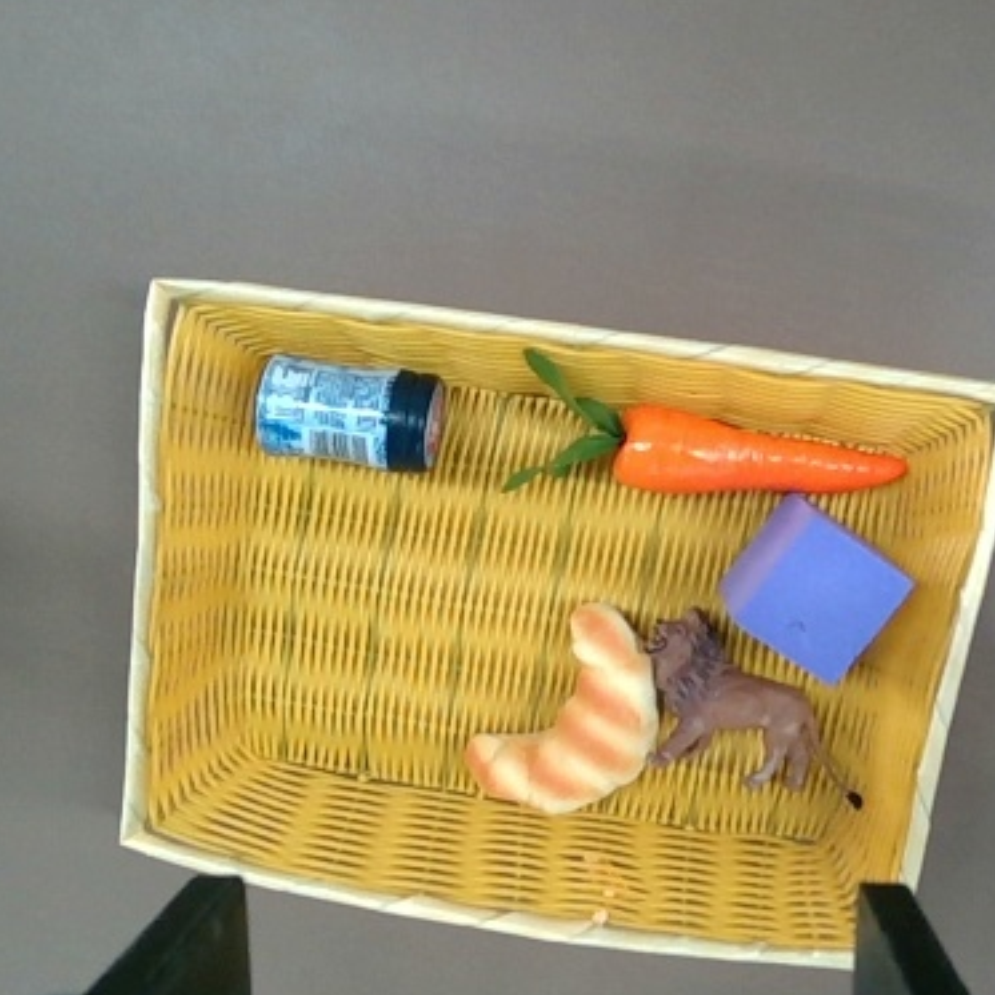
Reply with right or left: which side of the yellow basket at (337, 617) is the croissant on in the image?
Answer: right
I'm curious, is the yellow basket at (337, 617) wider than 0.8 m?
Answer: no
